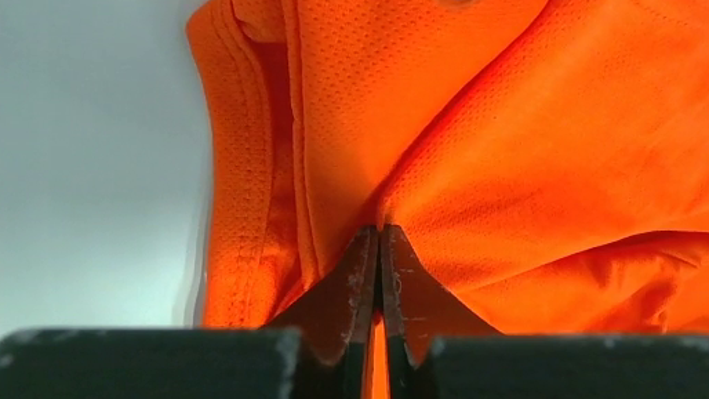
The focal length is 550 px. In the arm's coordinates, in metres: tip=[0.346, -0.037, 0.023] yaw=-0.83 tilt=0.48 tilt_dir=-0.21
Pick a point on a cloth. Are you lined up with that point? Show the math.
Cloth: at (490, 156)
Spot straight below the gripper: (373, 224)
Error right in the picture ≈ 0.038 m
Error up in the picture ≈ 0.012 m
Picture right, in the arm's axes = (cos(yaw), sin(yaw)) = (cos(-0.83), sin(-0.83)) = (0.675, -0.738)
Picture up, in the arm's axes = (-sin(yaw), cos(yaw)) = (0.738, 0.675)
Move = error right × picture right + error up × picture up = 0.038 × (0.675, -0.738) + 0.012 × (0.738, 0.675) = (0.035, -0.020) m
Goal = tip + move = (0.346, -0.037) + (0.035, -0.020) = (0.381, -0.057) m
Distance to move = √(0.035² + (-0.020)²) = 0.040 m
Lined up (within 0.02 m)? 0.040 ≥ 0.02, so no
